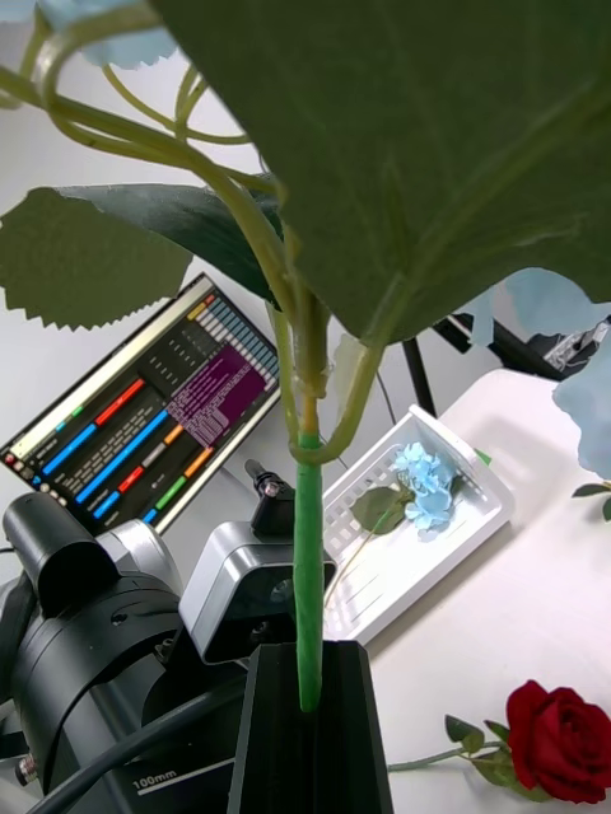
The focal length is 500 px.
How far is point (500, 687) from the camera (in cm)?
52.1
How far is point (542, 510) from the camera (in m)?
0.66
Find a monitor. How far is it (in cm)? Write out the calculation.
Pixel: (140, 419)
Opposite edges: (101, 363), (202, 476)
Size in pixels = sqrt((202 - 101)**2 + (476 - 363)**2) = 152 px
Actual size ~ 59.1 cm
Distance = focal length * actual size / size in pixels = 500 * 59.1 / 152 = 194.4 cm
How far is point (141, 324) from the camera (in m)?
1.98
